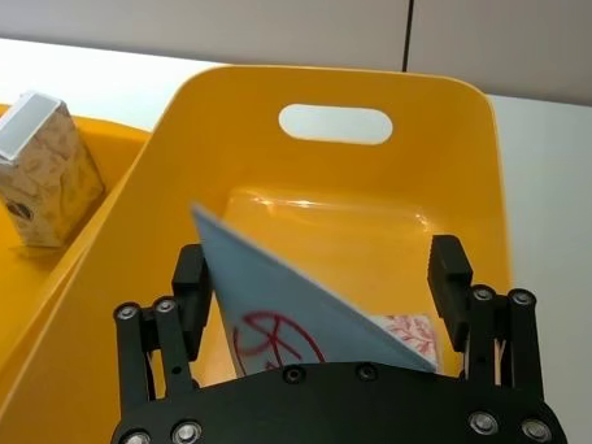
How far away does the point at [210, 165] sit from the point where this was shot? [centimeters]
Around 38.7 cm
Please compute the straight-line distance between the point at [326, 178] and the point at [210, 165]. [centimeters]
Around 9.1 cm
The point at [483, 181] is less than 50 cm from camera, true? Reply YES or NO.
YES
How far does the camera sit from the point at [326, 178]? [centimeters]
Around 40.6 cm
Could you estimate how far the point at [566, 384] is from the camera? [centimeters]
Around 31.4 cm
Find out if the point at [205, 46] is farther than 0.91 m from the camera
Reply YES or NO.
NO
